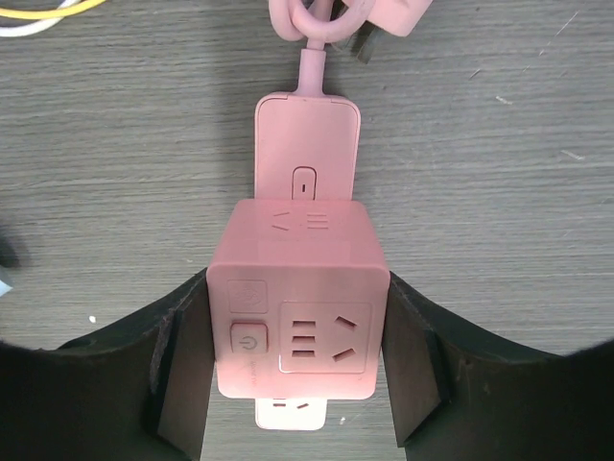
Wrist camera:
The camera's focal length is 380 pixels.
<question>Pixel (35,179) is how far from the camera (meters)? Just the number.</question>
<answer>0.197</answer>
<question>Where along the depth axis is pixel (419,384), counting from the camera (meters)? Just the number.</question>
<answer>0.092</answer>
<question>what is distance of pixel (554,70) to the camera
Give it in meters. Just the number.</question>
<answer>0.168</answer>
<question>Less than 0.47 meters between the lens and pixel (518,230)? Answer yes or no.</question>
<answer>yes</answer>
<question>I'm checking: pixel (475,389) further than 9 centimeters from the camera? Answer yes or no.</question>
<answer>no</answer>
